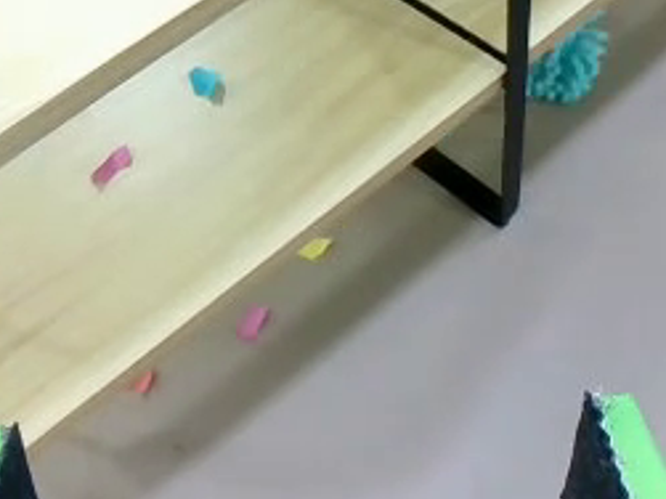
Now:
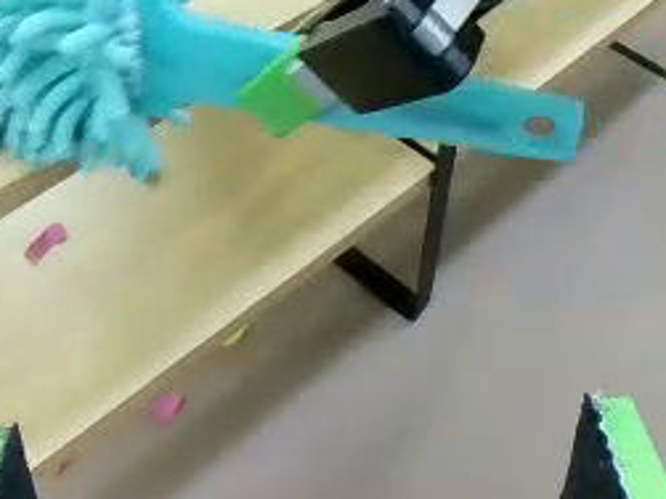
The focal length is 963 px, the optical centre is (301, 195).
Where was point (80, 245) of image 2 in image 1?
[146, 166]
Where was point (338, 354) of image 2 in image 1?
[425, 264]
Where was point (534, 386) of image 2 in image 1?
[627, 293]
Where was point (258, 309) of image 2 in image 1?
[324, 224]
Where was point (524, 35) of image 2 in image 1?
out of view
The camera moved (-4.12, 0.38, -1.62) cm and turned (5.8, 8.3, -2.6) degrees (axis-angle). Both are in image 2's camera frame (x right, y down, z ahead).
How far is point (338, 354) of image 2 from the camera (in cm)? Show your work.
Match in image 1: (425, 264)
Lens distortion: small
With the camera's turn undone = (425, 264) rotated by (-5.8, -8.3, 2.6) degrees = (280, 365)
Shift in x = 280 - 338 = -58 px
Pixels from centre = 280 - 301 = -21 px
Depth = (focal length * move right - pixels from centre * move ahead) / shift = (963 * (-4.12) - (-21) * (-1.62)) / (-58) = (-3967.56 - 34.02) / (-58) = -4001.58 / (-58) = 69.0 cm
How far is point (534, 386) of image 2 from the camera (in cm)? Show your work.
Match in image 1: (627, 293)
Lens distortion: too large to triangulate
Depth by eye ≈ 68.0 cm
